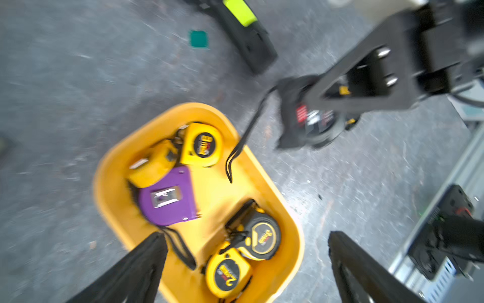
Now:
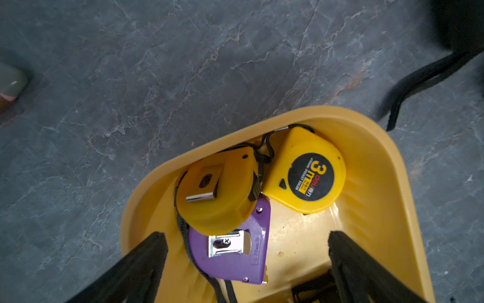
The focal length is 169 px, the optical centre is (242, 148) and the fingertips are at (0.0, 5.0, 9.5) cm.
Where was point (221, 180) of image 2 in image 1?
[151, 153]
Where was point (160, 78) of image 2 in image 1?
[105, 120]
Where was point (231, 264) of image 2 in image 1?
[172, 210]
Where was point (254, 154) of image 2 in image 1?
[170, 142]
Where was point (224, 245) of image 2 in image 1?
[164, 198]
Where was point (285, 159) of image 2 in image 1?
[189, 140]
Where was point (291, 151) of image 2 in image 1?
[191, 134]
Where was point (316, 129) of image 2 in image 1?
[202, 121]
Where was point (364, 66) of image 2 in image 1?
[222, 88]
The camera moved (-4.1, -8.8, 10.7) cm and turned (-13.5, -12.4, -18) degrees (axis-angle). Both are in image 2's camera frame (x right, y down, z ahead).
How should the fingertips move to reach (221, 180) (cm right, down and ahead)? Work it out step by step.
Match in image 1: (151, 153)
Lens distortion: small
Corrected for the turn = (151, 153) rotated by (13.5, 12.4, 18) degrees = (200, 93)
Disparity in y = 93 − 180 = -87 px
Pixels from centre = 93 − 148 = -55 px
Depth = (focal length × move down − pixels from centre × move ahead) / disparity = (169 × (-8.8) − (-55) × 10.7) / (-87) = (-1487.2 − (-588.5)) / (-87) = -898.7 / (-87) = 10.3 cm
Right of the camera ≈ -1.3 cm
Down from the camera ≈ 1.8 cm
From the fingertips = (right, down, depth) − fingertips = (-1.3, 1.8, 10.3) − (0.0, 5.0, 9.5) = (-1.3, -3.2, 0.8) cm
Between the fingers? no
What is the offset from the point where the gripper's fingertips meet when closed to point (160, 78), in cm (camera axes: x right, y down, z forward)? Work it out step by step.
Match in image 1: (105, 120)
Lens distortion: small
Corrected for the turn = (105, 120) rotated by (13.5, 12.4, 18) degrees = (168, 49)
Disparity in y = 49 − 78 = -29 px
Pixels from centre = 49 − 148 = -99 px
Depth = (focal length × move down − pixels from centre × move ahead) / disparity = (169 × (-8.8) − (-99) × 10.7) / (-29) = (-1487.2 − (-1059.3)) / (-29) = -427.9 / (-29) = 14.8 cm
Right of the camera ≈ -7.2 cm
Down from the camera ≈ -5.7 cm
From the fingertips = (right, down, depth) − fingertips = (-7.2, -5.7, 14.8) − (0.0, 5.0, 9.5) = (-7.2, -10.7, 5.3) cm
Between the fingers? no
